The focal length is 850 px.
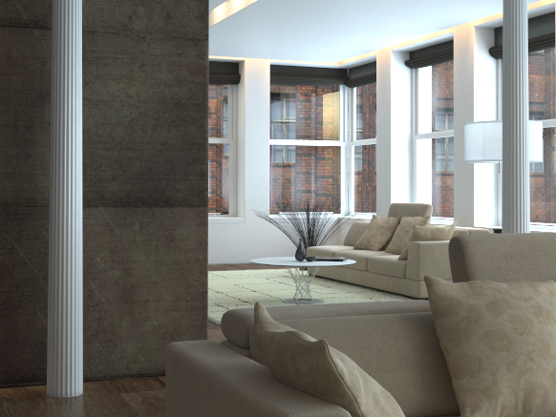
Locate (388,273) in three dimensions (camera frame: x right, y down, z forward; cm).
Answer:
(113, 67, 884)

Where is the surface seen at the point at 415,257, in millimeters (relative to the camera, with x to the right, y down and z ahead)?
(1335, 473, 8389)

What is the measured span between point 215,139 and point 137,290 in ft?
25.6

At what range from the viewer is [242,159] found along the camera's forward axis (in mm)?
12515

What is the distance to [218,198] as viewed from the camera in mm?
12623

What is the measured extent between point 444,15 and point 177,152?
5.20 meters

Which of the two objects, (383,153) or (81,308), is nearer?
(81,308)

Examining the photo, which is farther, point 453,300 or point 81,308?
point 81,308

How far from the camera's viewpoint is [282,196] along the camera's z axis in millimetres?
13021

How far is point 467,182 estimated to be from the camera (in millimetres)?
10044

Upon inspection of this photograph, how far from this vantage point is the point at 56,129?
4.44 meters

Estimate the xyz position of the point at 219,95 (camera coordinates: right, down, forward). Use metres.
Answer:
(-0.88, -1.69, 12.63)

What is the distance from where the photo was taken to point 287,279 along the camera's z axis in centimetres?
1025

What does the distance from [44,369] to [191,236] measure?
1130 mm

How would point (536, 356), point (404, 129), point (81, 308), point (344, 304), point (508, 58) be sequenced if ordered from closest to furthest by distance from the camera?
point (536, 356)
point (344, 304)
point (81, 308)
point (508, 58)
point (404, 129)

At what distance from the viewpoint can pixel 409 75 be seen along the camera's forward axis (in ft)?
38.4

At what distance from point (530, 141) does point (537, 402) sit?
539 cm

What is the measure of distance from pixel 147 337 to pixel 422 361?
2.53 metres

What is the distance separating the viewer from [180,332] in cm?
503

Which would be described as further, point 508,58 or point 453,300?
point 508,58

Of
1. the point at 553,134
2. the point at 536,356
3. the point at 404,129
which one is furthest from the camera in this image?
the point at 404,129

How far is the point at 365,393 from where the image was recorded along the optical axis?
214 cm

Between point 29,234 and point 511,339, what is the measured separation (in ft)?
9.48
